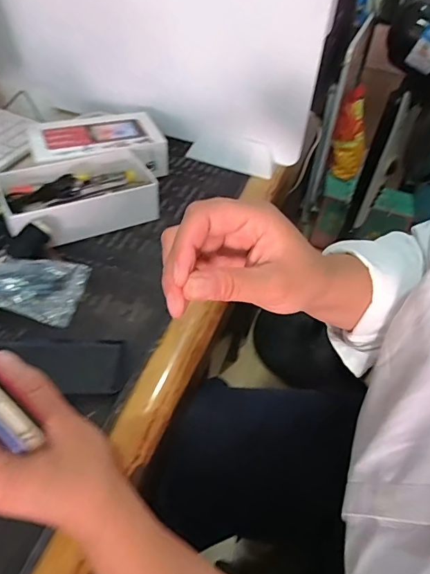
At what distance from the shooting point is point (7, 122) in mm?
672

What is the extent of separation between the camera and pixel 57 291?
446 mm

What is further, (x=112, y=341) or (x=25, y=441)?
(x=112, y=341)

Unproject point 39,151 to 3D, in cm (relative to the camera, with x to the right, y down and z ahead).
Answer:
(-22.2, -17.2, 56.2)

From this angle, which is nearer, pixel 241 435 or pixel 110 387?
pixel 110 387

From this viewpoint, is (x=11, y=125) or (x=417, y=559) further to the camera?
(x=11, y=125)

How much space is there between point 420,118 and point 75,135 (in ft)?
2.237

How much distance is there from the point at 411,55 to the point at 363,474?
74.2 cm

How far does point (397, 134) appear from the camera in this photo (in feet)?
3.019

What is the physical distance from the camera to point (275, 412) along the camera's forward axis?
1.676 ft

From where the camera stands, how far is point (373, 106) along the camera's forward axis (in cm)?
165.5

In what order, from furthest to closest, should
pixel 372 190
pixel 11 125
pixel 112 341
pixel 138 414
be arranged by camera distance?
pixel 372 190, pixel 11 125, pixel 112 341, pixel 138 414

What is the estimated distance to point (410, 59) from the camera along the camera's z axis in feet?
2.526

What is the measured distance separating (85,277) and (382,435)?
1.030 feet

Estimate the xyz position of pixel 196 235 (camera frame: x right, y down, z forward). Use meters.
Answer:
(-0.011, -0.030, 0.257)

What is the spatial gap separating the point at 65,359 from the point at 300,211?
1.490 metres

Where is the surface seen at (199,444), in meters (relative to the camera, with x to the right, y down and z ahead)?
(-0.017, 0.169, 0.485)

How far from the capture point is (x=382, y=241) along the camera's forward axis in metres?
0.399

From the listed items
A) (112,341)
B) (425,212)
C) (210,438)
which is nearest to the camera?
(112,341)

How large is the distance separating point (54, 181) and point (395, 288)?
421mm

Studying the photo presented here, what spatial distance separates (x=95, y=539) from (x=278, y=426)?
0.278m

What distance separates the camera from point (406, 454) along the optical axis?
0.292 metres

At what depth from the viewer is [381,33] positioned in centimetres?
162.4
